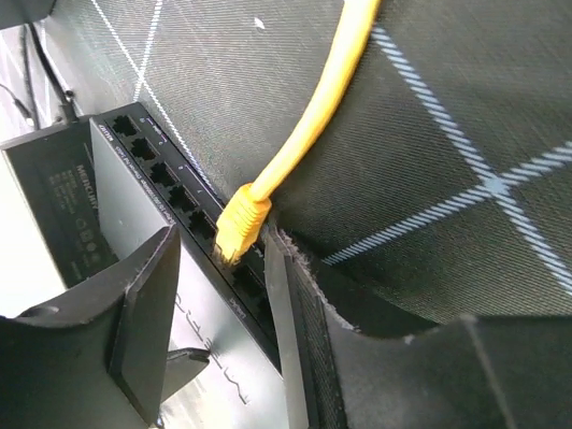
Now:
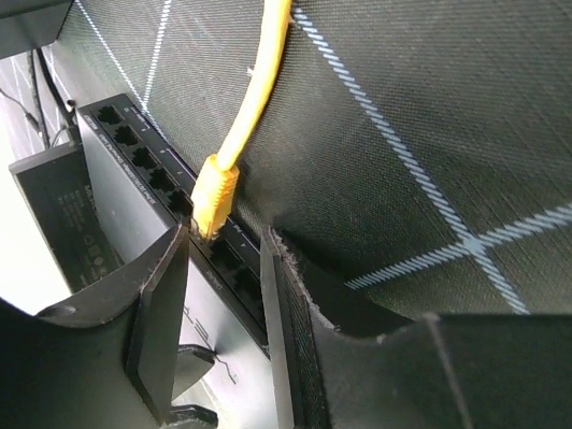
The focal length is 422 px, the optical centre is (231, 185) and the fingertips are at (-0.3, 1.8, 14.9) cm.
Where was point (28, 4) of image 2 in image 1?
out of view
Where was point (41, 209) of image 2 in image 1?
[31, 188]
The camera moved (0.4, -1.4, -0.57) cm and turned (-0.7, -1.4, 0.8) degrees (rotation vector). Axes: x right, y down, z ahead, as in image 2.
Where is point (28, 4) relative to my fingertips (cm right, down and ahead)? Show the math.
Same point in image 1: out of view, so can't triangulate
Depth by eye ~ 19.7 cm
Right of the camera = (x - centre x) * depth / focal length = (28 - 231) * 19.7 / 422 = -9.5 cm
Down from the camera = (y - centre y) * depth / focal length = (4 - 185) * 19.7 / 422 = -8.4 cm
Offset = (right, down, depth) - fingertips = (-9.5, -8.4, 19.7) - (-0.3, 1.8, 14.9) = (-9.2, -10.2, 4.8) cm
If I closed now, would that point be between the fingertips? no
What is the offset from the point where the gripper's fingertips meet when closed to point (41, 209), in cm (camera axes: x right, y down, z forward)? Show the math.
Same point in image 1: (31, 188)
Lens distortion: small
Corrected for the turn = (31, 188) rotated by (0.7, 1.4, -0.8) degrees = (44, 186)
Disparity in y = 186 - 209 = -23 px
Pixels from centre = 186 - 185 = 1 px
Depth = (focal length * move down - pixels from centre * move ahead) / disparity = (422 * (-1.4) - 1 * (-0.57)) / (-23) = (-590.8 - (-0.57)) / (-23) = -590.23 / (-23) = 25.7 cm
Right of the camera = (x - centre x) * depth / focal length = (41 - 231) * 25.7 / 422 = -11.6 cm
Down from the camera = (y - centre y) * depth / focal length = (209 - 185) * 25.7 / 422 = 1.5 cm
Offset = (right, down, depth) - fingertips = (-11.6, 1.5, 25.7) - (-0.3, 1.8, 14.9) = (-11.3, -0.3, 10.8) cm
If I closed now, would that point be between the fingertips? no
